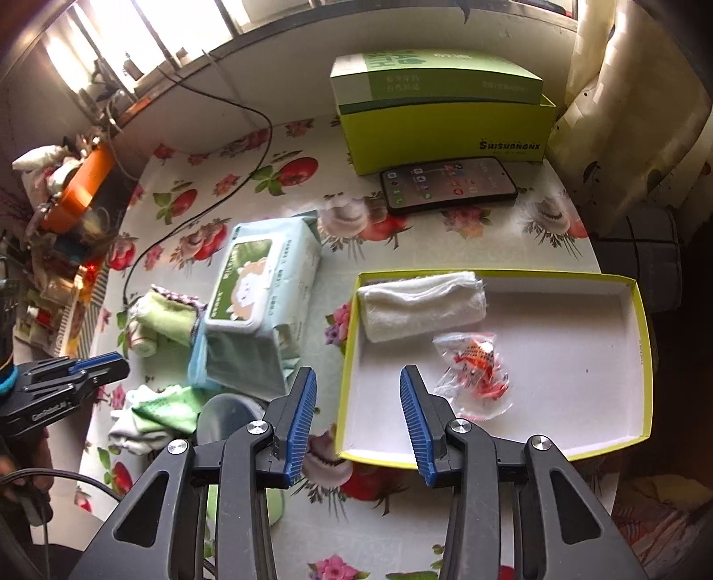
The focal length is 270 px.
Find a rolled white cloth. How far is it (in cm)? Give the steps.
Position in the image: (421, 304)
Endpoints: (360, 316), (485, 295)
Size in pixels = √((485 − 360)² + (316 − 295)²) = 127 px
True size ≈ 10.6 cm
Distance = focal length × true size ÷ size in pixels = 270 × 10.6 ÷ 127 = 22.5 cm
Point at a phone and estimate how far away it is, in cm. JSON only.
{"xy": [448, 183], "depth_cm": 28.9}
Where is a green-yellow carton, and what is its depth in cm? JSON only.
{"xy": [446, 121], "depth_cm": 25.4}
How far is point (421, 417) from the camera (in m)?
0.086
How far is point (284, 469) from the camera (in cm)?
6.5
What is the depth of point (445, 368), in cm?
21.7
